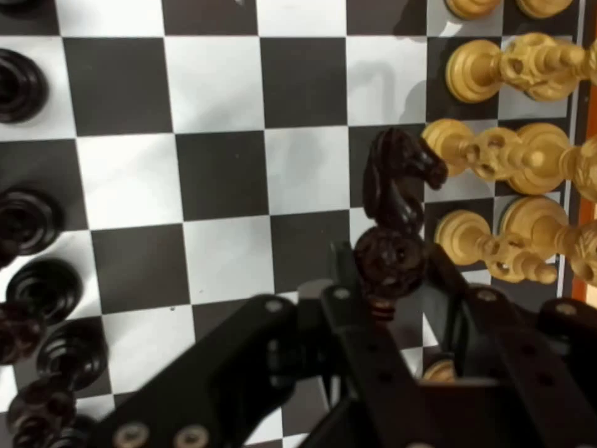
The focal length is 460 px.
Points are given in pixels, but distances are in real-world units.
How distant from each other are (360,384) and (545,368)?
3.8 cm

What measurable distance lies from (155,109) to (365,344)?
145 millimetres

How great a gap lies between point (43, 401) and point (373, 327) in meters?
0.124

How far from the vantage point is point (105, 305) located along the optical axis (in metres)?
0.207

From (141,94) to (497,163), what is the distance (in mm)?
148

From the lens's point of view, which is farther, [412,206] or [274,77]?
[274,77]

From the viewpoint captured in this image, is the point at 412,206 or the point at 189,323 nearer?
the point at 412,206

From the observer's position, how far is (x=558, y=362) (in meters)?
0.092

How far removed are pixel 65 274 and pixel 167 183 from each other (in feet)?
0.187

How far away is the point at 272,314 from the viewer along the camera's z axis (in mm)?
114

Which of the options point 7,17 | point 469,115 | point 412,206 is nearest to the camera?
point 412,206

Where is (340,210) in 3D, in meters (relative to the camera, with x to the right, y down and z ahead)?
(0.020, -0.007, 0.221)

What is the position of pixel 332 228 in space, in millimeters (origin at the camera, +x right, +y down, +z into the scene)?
(17, 2, 222)

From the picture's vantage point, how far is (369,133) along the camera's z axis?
0.217 metres

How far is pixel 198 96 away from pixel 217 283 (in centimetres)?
8.5

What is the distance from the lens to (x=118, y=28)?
0.188 metres

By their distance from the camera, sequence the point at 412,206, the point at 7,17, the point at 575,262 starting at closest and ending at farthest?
1. the point at 412,206
2. the point at 7,17
3. the point at 575,262

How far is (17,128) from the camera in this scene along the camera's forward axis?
0.187m

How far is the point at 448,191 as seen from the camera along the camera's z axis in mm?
232

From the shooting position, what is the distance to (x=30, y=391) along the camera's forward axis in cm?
16.3

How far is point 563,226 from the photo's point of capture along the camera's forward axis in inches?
8.58

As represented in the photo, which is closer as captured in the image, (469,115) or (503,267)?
(503,267)

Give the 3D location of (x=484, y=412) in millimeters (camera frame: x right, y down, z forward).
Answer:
(35, 36, 86)
